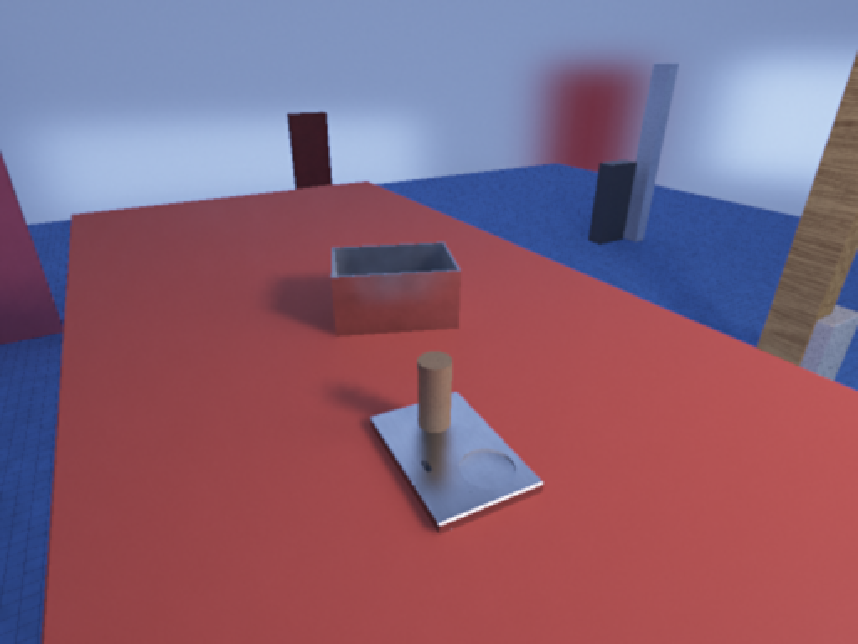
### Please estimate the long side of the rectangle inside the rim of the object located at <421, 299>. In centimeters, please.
Roughly 13.4 cm

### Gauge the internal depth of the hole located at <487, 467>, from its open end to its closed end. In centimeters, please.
Roughly 0.3 cm

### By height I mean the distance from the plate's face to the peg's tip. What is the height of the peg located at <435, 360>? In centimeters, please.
Roughly 6.0 cm

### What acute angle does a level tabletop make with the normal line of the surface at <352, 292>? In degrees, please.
Roughly 0°

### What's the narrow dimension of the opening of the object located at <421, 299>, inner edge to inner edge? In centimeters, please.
Roughly 9.3 cm

